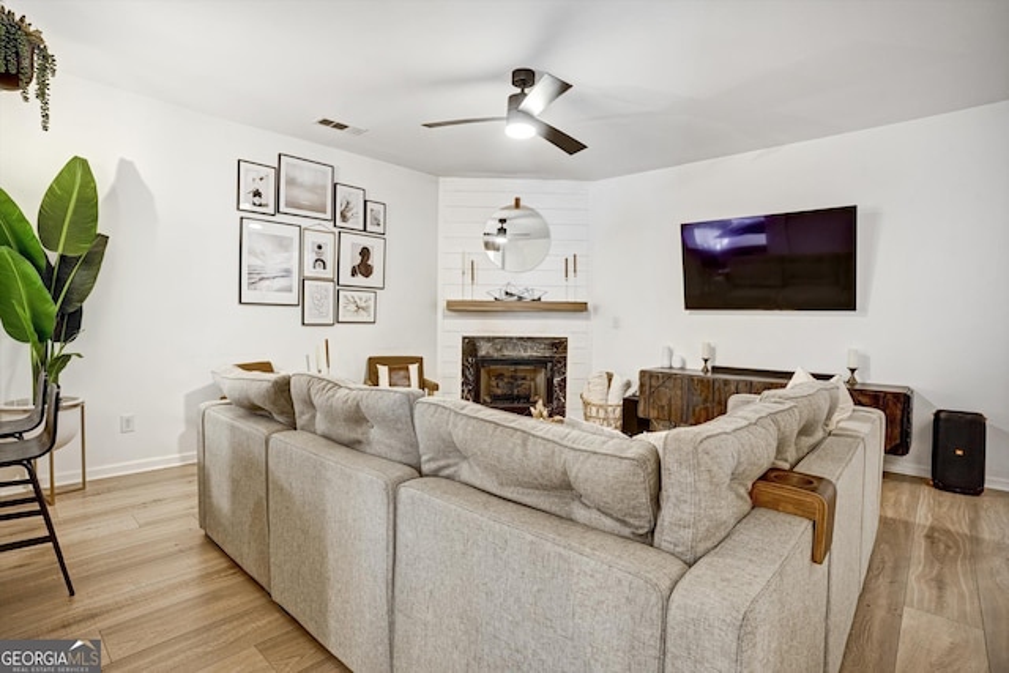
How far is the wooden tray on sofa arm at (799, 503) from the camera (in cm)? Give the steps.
Opposite edges: (814, 475), (815, 563)
Physical size ≈ 20.5 cm
Size in pixels = √((815 − 814)² + (563 − 475)²) = 88 px
Focal length ≈ 510 px
Distance = focal length × physical size / size in pixels = 510 × 20.5 / 88 = 118.8 cm
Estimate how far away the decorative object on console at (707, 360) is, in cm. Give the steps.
Opposite edges: (709, 342), (706, 374)
Physical size ≈ 29.0 cm
Size in pixels = √((709 − 706)² + (374 − 342)²) = 32 px
Distance = focal length × physical size / size in pixels = 510 × 29.0 / 32 = 462.2 cm
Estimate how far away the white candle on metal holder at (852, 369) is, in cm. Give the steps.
Opposite edges: (852, 348), (852, 385)
Physical size ≈ 28.4 cm
Size in pixels = 385 − 348 = 37 px
Distance = focal length × physical size / size in pixels = 510 × 28.4 / 37 = 391.5 cm
